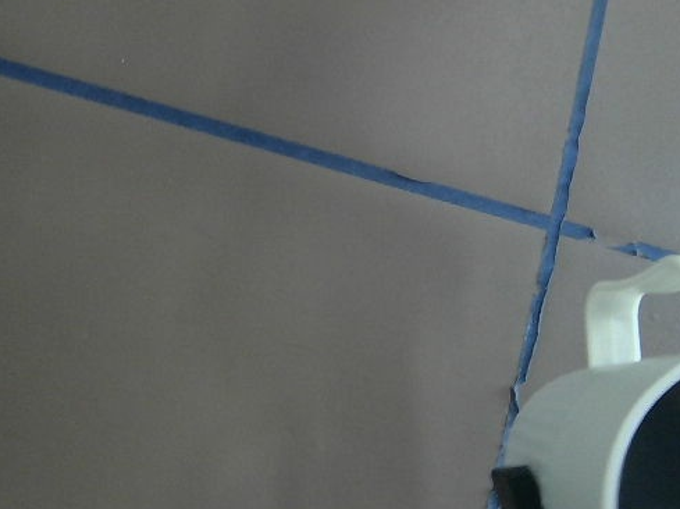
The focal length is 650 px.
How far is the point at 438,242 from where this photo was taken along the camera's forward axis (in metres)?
0.400

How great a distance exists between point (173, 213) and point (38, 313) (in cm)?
9.3

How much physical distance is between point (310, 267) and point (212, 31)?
0.152 m

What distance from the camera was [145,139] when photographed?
0.375 m

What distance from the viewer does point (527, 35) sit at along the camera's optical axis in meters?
0.418

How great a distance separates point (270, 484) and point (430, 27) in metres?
0.295

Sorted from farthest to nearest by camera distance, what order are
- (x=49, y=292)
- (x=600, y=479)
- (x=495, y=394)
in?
1. (x=495, y=394)
2. (x=49, y=292)
3. (x=600, y=479)

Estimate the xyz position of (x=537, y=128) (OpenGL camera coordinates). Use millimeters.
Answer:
(126, 80, -415)

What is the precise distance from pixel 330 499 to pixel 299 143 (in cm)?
21.3

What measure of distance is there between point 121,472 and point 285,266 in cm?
14.9

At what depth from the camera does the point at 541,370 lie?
0.405m

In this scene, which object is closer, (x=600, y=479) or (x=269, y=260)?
(x=600, y=479)

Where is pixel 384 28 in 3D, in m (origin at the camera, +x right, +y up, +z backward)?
(0.027, 0.140, -0.403)

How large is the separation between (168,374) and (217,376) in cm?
2.8

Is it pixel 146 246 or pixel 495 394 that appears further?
pixel 495 394

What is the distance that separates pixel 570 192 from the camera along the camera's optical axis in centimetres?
41.6

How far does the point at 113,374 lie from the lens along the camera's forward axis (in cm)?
36.3

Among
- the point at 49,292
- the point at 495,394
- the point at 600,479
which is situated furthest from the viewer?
the point at 495,394

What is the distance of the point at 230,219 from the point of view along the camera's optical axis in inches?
14.95

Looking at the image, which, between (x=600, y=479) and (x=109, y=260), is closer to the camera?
(x=600, y=479)

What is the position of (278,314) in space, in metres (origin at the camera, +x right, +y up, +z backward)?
(-0.036, -0.036, -0.381)

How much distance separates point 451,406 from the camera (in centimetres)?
39.4

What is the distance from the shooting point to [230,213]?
1.247ft
